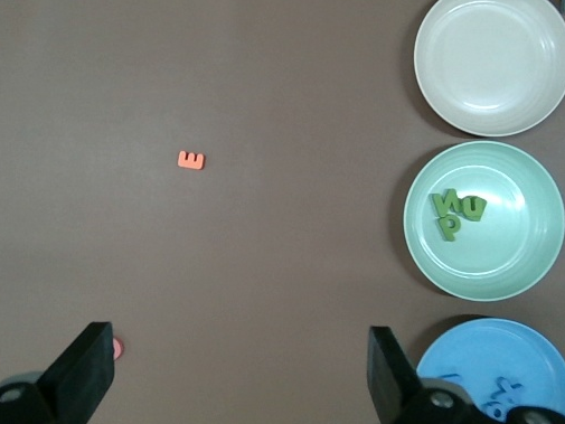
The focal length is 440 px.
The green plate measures 8 inches across.
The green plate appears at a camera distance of 22 inches.
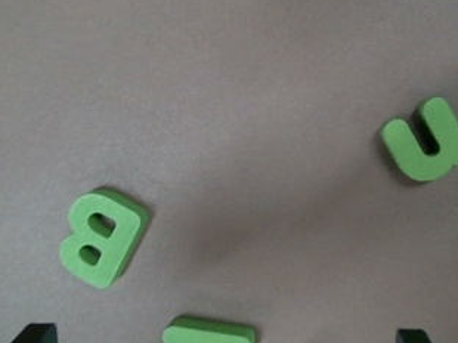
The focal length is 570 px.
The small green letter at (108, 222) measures 1 inch across.
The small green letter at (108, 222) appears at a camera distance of 8 inches.
